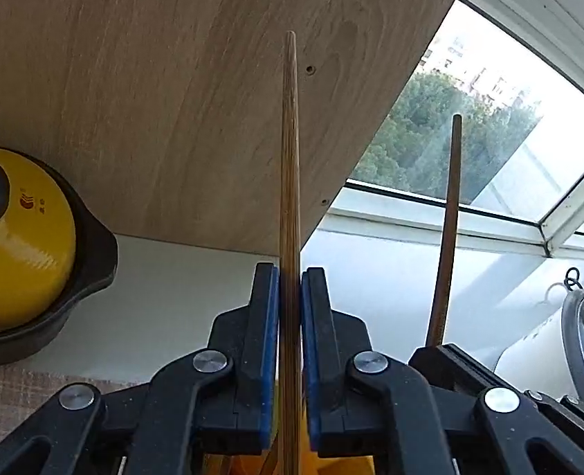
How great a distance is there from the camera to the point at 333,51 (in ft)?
0.985

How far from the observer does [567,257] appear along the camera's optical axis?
862mm

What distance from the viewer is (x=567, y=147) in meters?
0.642

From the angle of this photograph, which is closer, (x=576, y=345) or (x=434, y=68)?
(x=576, y=345)

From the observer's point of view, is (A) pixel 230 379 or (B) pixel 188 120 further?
(B) pixel 188 120

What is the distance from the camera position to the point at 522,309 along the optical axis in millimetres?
624

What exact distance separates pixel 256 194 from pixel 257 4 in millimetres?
175

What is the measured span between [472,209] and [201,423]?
70.9 cm

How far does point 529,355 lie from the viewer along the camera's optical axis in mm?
394

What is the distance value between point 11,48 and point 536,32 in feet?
1.657

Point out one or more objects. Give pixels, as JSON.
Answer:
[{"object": "wooden chopstick", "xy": [288, 163]}]

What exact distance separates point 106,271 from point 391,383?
0.775 ft

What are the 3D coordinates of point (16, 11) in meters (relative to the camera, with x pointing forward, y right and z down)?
(0.211, -0.185, -0.143)

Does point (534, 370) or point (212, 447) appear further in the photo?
point (534, 370)

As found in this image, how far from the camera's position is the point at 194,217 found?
1.285ft

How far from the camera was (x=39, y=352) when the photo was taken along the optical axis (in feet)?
0.897

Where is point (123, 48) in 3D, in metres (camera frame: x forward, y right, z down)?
(0.256, -0.117, -0.127)

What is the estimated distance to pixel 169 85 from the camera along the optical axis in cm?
28.7
